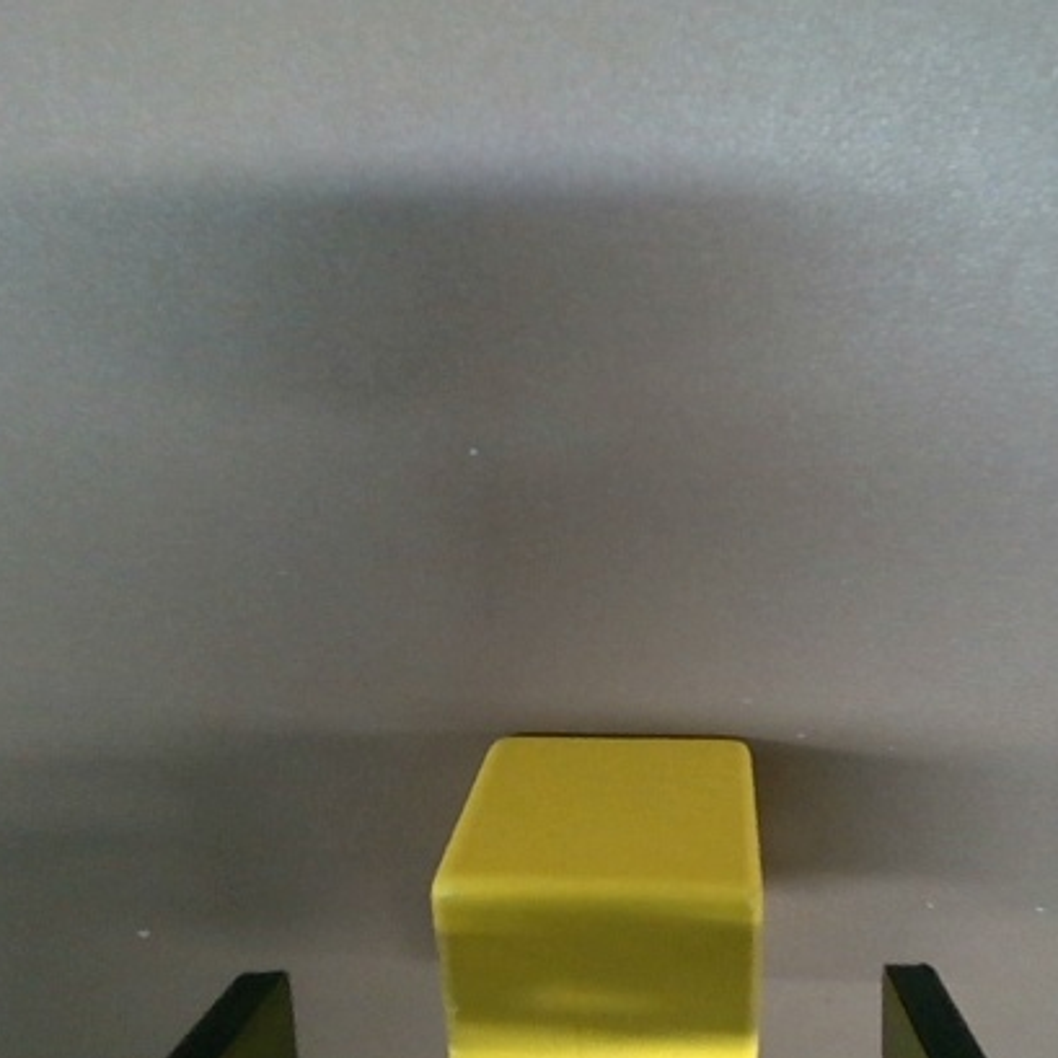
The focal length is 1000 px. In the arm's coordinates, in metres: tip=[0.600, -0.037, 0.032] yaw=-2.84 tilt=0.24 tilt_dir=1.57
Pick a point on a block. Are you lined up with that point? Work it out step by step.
Block: pixel (598, 932)
Going straight down, the gripper lands at: (589, 989)
Gap right in the picture ~ 0.002 m
Gap up in the picture ~ 0.016 m
Picture right, in the arm's axes = (cos(yaw), sin(yaw)) = (cos(-2.84), sin(-2.84)) = (-0.955, -0.297)
Picture up, in the arm's axes = (-sin(yaw), cos(yaw)) = (0.297, -0.955)
Move = gap right * picture right + gap up * picture up = 0.002 * (-0.955, -0.297) + 0.016 * (0.297, -0.955) = (0.003, -0.016) m
Goal = tip + move = (0.600, -0.037) + (0.003, -0.016) = (0.603, -0.053) m
Distance to move = sqrt(0.003**2 + (-0.016)**2) = 0.016 m
Lined up (within 0.02 m)? 0.016 < 0.02, so yes
